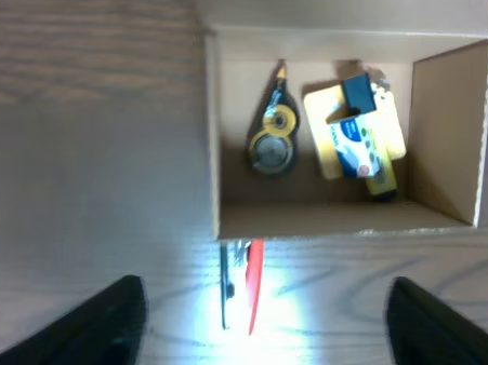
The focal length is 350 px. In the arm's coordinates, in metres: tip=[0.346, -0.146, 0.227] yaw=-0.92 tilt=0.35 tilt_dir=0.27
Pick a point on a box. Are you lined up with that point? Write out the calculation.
Box: at (416, 24)
Where the gripper would land: (229, 174)
Offset right in the picture: about 0.116 m
Offset up in the picture: about 0.111 m
Picture right, in the arm's axes = (cos(yaw), sin(yaw)) = (cos(-0.92), sin(-0.92)) = (0.606, -0.796)
Picture up, in the arm's axes = (-sin(yaw), cos(yaw)) = (0.796, 0.606)
Move = offset right * picture right + offset up * picture up = 0.116 * (0.606, -0.796) + 0.111 * (0.796, 0.606) = (0.159, -0.025) m
Target = tip + move = (0.346, -0.146) + (0.159, -0.025) = (0.505, -0.171) m
Length of the move = sqrt(0.159^2 + (-0.025)^2) = 0.161 m
Lined up (within 0.02 m)? 0.161 >= 0.02, so no
